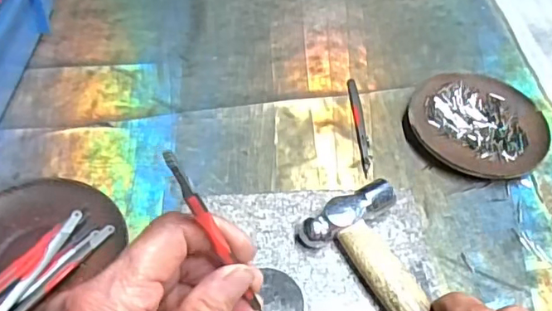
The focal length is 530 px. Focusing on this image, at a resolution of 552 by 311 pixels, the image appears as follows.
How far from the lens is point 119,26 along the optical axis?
1.692 feet

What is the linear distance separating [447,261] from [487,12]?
1.043ft

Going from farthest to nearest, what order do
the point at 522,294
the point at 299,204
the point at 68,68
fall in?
1. the point at 68,68
2. the point at 522,294
3. the point at 299,204

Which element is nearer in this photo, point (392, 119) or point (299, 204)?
point (299, 204)

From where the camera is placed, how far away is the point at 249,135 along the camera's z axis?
0.440 m

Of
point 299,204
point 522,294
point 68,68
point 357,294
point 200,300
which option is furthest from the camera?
point 68,68

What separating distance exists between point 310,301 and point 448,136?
0.220 meters

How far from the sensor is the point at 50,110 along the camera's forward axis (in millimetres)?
447

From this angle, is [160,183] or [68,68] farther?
[68,68]

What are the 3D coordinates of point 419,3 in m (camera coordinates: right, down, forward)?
(0.157, -0.166, 0.575)

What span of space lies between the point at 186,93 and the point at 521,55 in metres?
0.334

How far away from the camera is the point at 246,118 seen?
45.2cm

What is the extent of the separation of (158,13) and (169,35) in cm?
3.6

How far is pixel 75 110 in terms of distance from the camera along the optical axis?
445 millimetres

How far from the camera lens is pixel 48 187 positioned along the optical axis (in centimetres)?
38.6

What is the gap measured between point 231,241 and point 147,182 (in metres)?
0.183

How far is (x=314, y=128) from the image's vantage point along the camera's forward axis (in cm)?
44.6

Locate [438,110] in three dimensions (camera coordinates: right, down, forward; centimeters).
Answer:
(14.1, -3.9, 46.1)

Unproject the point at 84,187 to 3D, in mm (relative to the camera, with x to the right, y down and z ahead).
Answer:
(-139, 23, 391)

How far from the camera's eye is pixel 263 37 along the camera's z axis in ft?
1.710

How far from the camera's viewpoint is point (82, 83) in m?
0.467

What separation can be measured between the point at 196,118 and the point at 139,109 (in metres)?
0.046
